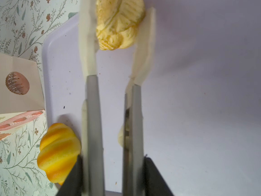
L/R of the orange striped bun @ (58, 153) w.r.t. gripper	left
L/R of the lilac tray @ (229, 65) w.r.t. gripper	right
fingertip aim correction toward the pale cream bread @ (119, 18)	0.7 cm to the right and 7.0 cm up
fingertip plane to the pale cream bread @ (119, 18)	10.6 cm
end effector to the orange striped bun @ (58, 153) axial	8.9 cm
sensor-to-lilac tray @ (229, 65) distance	14.6 cm
